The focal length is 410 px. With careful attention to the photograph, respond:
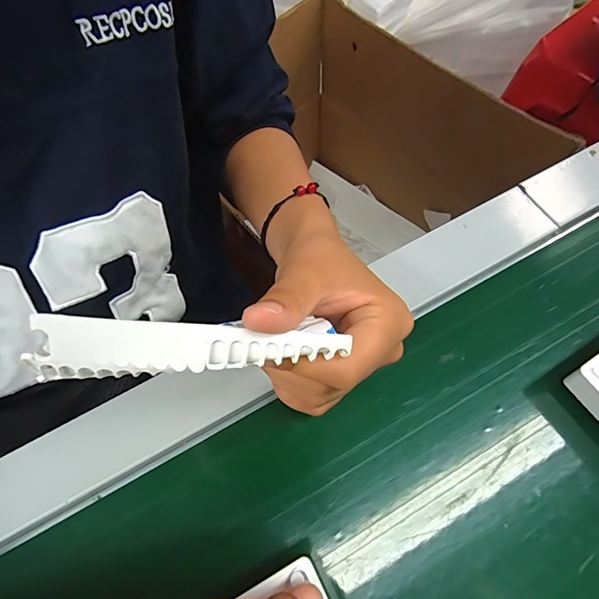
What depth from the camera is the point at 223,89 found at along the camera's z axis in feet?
0.90

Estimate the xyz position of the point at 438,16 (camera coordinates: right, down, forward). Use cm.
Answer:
(40.4, -82.3, 120.4)

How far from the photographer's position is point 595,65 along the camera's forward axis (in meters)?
0.74

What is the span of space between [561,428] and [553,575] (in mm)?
79

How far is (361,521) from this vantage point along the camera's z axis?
203 mm

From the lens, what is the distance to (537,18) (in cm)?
105.3

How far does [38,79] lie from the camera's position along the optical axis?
181mm

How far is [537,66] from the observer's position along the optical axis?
81.8 cm

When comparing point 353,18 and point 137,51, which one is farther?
point 353,18

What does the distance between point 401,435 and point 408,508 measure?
0.115 ft

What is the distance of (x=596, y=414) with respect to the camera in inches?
8.13

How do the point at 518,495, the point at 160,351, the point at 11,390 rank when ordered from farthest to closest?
the point at 11,390
the point at 518,495
the point at 160,351

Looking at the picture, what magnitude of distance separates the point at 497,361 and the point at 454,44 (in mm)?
1276

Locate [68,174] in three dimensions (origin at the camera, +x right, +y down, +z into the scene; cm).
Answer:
(-11.5, -6.2, 20.6)

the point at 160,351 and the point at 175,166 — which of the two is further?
the point at 175,166

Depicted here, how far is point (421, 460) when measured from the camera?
0.705 ft

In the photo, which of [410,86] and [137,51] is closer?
[137,51]

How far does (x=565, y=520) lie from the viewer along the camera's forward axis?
0.20m

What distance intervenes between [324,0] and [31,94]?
0.79 metres

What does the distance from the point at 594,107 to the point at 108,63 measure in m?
0.84

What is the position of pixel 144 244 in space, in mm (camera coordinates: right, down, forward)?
(-93, -33, 249)

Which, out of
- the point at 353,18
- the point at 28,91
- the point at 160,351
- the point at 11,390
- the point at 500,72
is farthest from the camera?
the point at 500,72

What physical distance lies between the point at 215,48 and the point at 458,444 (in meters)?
0.27
